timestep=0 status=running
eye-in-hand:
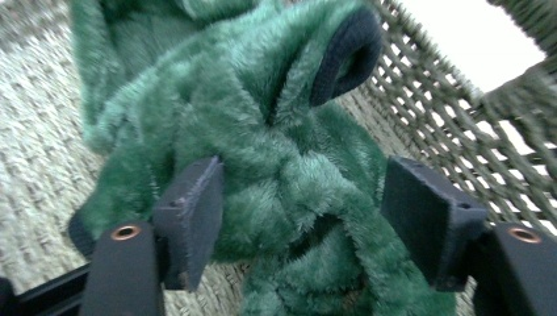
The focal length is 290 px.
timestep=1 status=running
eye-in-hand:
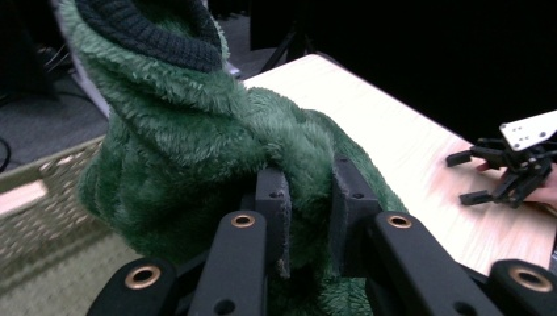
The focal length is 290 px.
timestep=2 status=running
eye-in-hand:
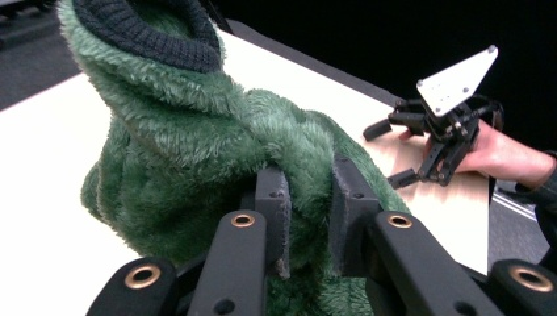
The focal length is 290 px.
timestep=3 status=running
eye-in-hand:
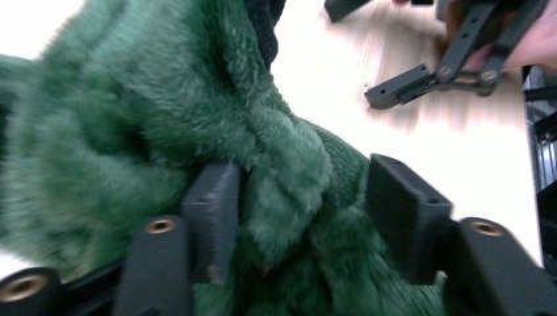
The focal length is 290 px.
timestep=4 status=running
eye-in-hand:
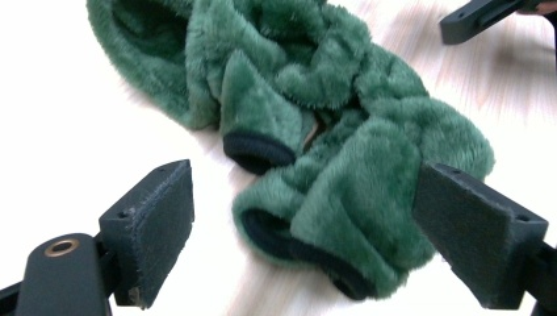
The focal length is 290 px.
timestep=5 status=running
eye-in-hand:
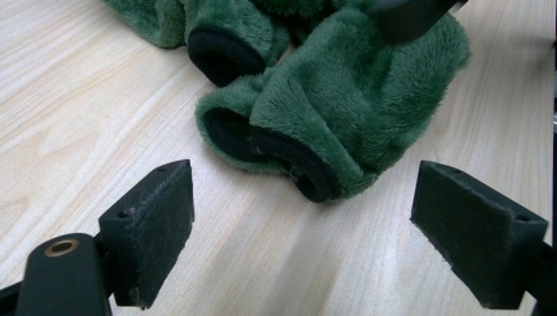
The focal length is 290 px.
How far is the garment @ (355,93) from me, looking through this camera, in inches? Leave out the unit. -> 4.6
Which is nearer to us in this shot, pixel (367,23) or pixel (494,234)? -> pixel (494,234)
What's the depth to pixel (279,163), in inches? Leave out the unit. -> 5.6
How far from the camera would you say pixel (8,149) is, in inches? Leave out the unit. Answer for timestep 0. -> 6.9
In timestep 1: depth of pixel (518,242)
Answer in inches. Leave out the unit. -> 17.3
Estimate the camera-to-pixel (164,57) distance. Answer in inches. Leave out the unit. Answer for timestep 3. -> 3.5
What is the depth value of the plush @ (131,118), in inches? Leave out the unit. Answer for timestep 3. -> 3.7
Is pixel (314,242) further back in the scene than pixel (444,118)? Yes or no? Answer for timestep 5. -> no
